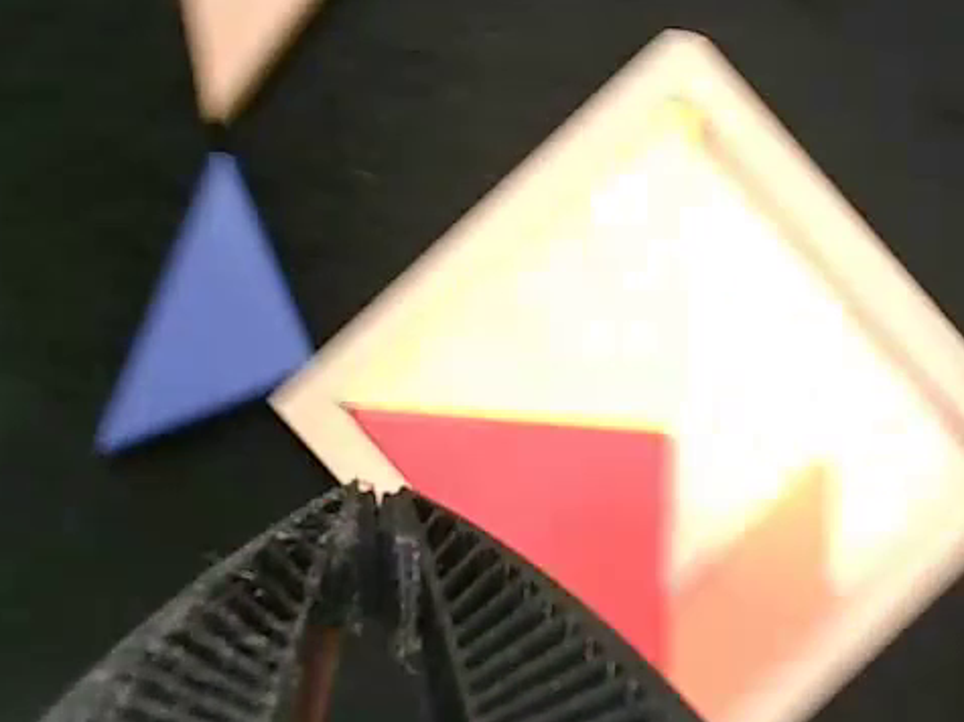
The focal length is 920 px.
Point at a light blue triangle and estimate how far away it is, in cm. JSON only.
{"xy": [220, 335], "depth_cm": 19.2}
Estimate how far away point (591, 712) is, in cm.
9.0
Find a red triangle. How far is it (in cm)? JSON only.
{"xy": [571, 497], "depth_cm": 19.9}
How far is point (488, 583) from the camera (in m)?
0.11
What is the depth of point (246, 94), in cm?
19.7
